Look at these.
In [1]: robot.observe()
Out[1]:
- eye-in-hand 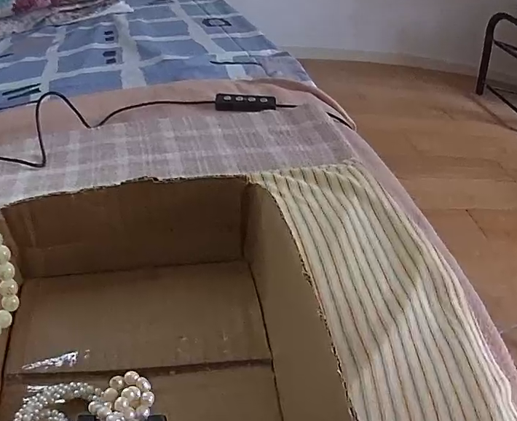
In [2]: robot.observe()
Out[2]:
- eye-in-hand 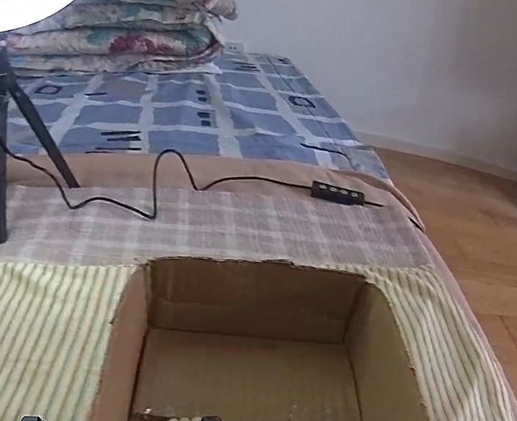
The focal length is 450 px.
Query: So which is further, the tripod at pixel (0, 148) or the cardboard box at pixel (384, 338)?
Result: The tripod.
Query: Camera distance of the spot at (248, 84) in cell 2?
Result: 1.115 metres.
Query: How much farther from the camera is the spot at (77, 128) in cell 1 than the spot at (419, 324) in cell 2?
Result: 0.089 metres.
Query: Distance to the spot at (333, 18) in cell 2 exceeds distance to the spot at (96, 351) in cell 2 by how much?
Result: 1.257 metres.
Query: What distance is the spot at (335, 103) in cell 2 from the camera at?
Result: 1.712 metres.
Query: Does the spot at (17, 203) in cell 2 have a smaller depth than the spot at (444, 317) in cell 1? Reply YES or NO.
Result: NO.
